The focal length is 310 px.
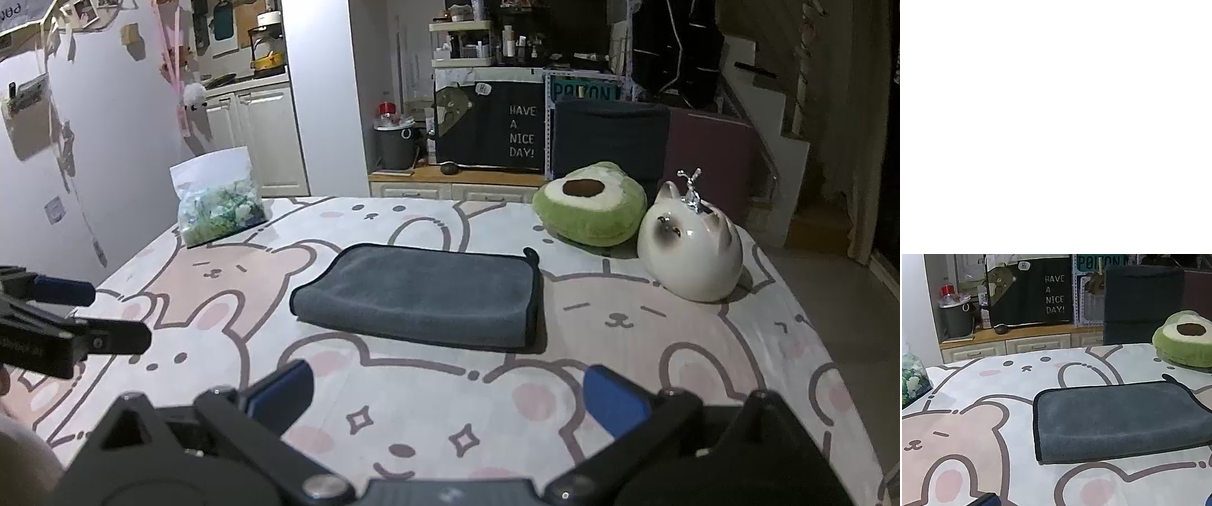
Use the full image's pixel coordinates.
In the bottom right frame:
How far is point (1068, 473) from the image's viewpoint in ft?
1.366

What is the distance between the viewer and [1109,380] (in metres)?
0.628

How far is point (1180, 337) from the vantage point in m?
0.636

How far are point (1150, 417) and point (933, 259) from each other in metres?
2.137

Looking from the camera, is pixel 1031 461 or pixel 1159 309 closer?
pixel 1031 461

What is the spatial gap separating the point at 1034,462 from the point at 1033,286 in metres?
1.928

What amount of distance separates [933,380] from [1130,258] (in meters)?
1.820

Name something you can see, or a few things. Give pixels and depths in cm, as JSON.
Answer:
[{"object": "bunny-print cloth", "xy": [939, 453], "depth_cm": 47.0}, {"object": "towel", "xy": [1125, 422], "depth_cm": 48.5}]

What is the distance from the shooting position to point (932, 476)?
427 mm

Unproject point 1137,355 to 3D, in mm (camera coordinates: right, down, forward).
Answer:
(191, -61, 722)

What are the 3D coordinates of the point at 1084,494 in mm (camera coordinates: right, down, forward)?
(34, 148, 382)

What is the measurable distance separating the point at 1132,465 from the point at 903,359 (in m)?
0.509

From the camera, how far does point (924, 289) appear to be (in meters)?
2.009

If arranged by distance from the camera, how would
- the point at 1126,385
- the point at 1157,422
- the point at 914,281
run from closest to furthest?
the point at 1157,422
the point at 1126,385
the point at 914,281

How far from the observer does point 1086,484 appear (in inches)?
15.64

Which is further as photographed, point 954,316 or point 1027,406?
point 954,316

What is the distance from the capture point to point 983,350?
7.522 feet

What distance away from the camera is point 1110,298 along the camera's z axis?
4.292ft
